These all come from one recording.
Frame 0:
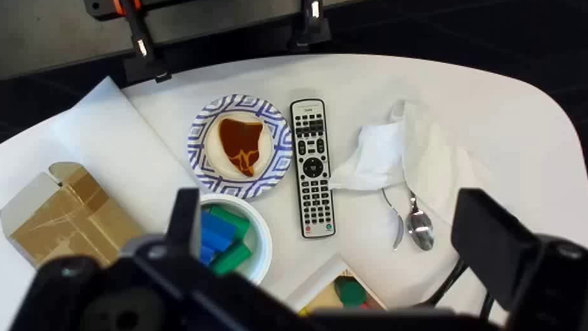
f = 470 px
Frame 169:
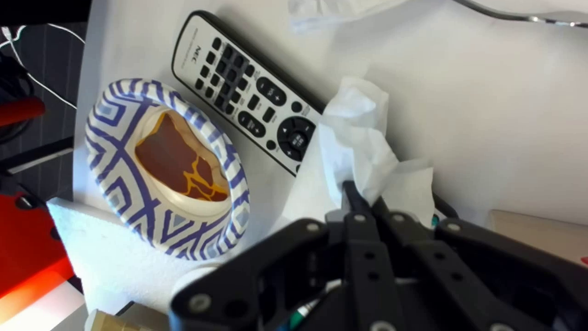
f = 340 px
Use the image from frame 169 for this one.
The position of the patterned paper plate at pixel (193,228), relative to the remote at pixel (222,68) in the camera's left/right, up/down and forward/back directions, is 4.2 centimetres left, 11.2 centimetres down and 7.9 centimetres forward.
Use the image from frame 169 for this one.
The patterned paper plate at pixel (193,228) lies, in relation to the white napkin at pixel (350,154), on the left side of it in the image.
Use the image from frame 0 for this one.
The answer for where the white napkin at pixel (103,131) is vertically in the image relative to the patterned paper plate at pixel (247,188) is up.
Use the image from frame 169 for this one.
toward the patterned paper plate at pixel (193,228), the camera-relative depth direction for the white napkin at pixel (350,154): farther
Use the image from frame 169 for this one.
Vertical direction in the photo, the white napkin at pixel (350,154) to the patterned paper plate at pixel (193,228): down.
